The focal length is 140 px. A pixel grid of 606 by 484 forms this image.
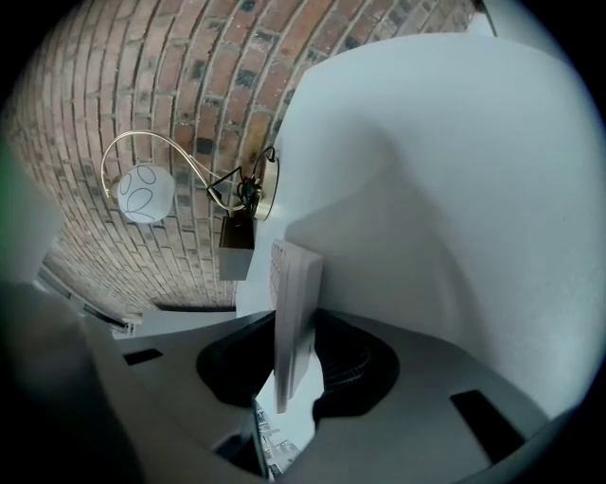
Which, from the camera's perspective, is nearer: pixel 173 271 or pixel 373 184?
pixel 373 184

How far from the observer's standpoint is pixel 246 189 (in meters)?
0.260

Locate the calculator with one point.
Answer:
[294, 302]

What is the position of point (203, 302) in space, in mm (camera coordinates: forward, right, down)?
(956, -789, 510)

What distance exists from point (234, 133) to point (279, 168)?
170 millimetres

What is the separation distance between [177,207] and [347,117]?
513 mm

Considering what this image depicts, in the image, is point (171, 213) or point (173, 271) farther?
point (173, 271)

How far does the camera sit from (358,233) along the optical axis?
3.82 inches

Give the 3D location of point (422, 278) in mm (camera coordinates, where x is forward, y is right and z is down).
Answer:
(58, 61, 20)

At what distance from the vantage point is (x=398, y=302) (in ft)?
0.221

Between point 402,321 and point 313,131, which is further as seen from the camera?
point 313,131

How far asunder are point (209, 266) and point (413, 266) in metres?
0.780

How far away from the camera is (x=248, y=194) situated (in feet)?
0.855

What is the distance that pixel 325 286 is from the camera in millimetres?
122

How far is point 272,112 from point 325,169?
0.914 ft

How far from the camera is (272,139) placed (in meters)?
0.317

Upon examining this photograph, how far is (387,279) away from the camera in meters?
0.075

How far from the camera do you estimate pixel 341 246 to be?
4.35 inches
